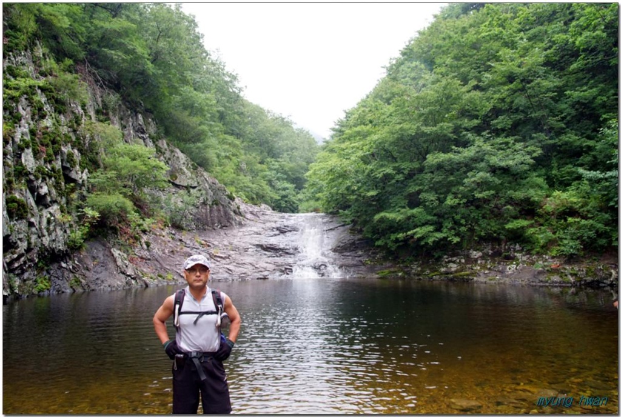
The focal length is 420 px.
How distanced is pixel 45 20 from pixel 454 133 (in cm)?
2619

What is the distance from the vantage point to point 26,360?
7652 mm

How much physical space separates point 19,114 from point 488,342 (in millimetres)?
19219

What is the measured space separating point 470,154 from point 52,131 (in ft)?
70.7

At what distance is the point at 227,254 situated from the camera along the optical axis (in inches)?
1125

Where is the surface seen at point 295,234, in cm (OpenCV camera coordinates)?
(-124, 206, 3341)

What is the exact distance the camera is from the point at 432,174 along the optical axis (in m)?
25.3

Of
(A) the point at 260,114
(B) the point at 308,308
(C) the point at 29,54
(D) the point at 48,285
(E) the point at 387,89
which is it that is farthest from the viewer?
(A) the point at 260,114

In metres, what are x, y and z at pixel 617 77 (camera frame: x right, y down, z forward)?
(17.27, -7.36, 23.56)

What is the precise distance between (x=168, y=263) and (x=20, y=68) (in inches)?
480

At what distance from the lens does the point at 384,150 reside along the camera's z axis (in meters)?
28.0

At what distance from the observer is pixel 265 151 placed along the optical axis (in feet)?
228

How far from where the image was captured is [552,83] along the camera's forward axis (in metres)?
24.0

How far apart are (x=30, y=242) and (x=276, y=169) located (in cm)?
4853

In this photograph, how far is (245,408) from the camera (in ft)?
18.6

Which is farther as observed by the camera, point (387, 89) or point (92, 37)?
point (387, 89)

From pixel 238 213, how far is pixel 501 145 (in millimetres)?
21496

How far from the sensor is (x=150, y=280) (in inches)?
872

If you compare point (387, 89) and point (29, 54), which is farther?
point (387, 89)

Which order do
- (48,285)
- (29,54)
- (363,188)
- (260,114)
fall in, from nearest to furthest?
(48,285)
(29,54)
(363,188)
(260,114)

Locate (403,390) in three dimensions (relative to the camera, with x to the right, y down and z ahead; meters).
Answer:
(1.38, 2.71, 6.22)

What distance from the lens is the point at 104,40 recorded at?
29922 millimetres

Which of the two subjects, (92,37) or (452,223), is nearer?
(452,223)
